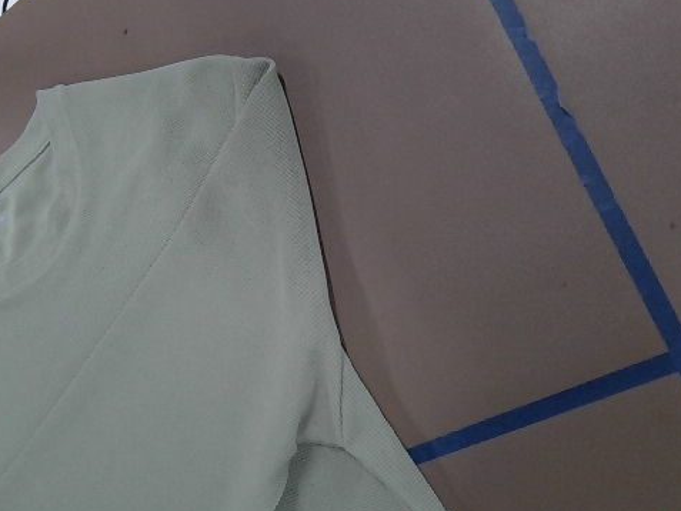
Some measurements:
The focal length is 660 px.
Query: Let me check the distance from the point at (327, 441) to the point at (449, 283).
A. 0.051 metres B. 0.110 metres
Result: B
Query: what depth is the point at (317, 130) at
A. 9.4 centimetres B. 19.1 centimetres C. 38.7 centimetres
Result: C
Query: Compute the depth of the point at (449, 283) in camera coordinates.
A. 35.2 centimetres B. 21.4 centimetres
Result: A
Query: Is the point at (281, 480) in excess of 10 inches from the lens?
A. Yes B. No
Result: A
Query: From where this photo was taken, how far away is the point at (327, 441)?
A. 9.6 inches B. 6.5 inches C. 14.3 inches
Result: C
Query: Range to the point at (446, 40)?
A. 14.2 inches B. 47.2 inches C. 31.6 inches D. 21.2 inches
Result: A
